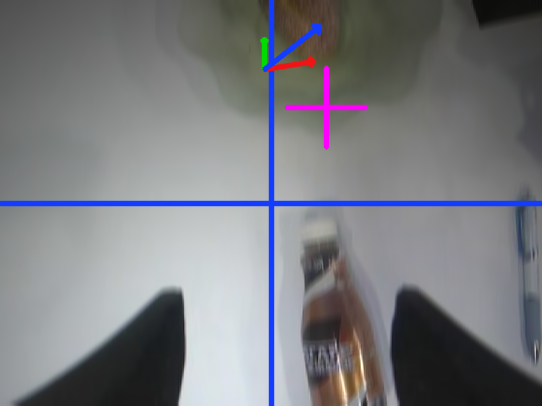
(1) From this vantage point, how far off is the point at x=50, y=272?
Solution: 42.7 centimeters
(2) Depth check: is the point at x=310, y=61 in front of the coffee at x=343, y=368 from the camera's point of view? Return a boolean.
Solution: false
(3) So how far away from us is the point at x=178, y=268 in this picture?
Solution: 42.5 centimeters
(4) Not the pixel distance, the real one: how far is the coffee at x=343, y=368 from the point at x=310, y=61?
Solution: 25.9 centimeters
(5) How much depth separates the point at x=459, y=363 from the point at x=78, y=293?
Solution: 34.0 centimeters
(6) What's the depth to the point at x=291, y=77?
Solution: 44.5 centimeters
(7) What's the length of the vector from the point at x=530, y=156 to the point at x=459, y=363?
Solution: 40.9 centimeters
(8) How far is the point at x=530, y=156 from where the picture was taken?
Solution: 43.2 centimeters
